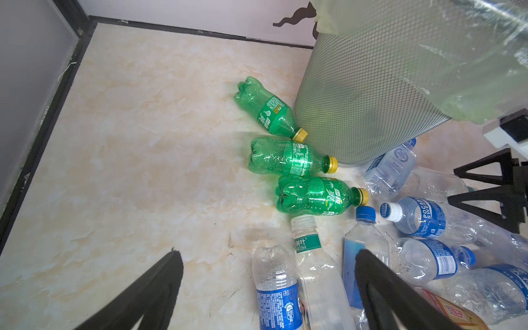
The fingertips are 21.8 cm off the floor.
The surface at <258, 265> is 3.9 cm above the floor.
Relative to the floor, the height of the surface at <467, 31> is 26.7 cm.
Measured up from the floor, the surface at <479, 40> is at 26.6 cm.
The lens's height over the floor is 32.3 cm.
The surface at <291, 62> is 0.0 cm above the floor.
